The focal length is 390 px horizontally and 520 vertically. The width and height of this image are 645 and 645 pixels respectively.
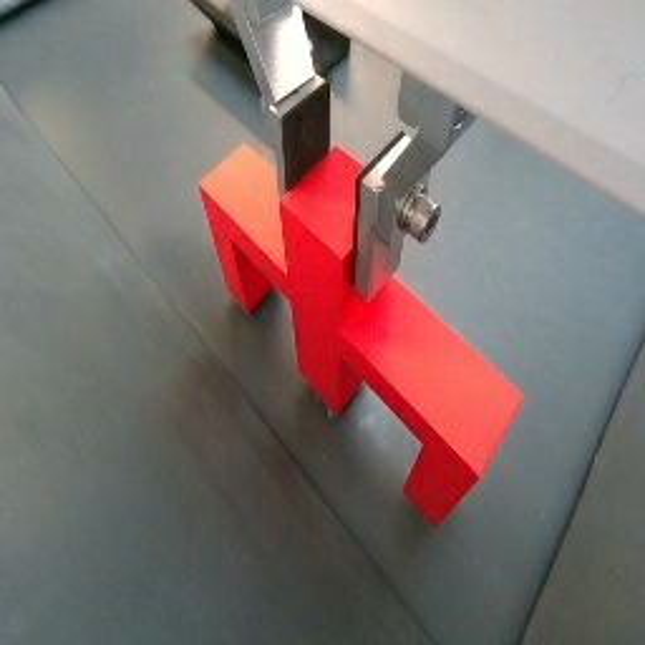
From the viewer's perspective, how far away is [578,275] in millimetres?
260

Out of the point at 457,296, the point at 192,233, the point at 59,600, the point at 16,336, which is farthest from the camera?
the point at 192,233

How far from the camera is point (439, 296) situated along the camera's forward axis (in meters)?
0.254

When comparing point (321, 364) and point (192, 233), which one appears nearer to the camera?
point (321, 364)

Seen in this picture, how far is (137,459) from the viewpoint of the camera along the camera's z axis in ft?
0.496

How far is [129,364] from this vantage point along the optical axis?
185 mm

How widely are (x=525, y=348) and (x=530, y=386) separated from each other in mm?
19

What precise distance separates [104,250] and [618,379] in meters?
0.315

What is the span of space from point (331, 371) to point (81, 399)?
0.351ft

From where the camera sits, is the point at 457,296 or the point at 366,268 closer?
the point at 366,268

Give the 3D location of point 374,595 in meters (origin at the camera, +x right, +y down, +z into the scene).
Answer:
(0.025, 0.087, 0.166)

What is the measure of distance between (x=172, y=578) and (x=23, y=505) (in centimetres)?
4.8

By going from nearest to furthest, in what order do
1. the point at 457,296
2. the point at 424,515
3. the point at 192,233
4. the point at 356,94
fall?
the point at 424,515 → the point at 457,296 → the point at 192,233 → the point at 356,94

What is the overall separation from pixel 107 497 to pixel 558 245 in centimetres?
28.8

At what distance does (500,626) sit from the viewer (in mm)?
182

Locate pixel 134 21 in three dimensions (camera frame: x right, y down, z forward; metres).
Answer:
(-0.174, -0.218, 0.376)

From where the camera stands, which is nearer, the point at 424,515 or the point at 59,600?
the point at 59,600

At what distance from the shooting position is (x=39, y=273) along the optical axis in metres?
0.194

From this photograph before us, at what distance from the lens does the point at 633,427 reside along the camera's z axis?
202 millimetres

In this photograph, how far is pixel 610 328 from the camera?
0.800 feet

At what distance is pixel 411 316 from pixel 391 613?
9.4cm

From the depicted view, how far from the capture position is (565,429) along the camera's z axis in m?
0.219

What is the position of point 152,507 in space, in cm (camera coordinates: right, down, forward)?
(-5.9, 5.0, 14.1)
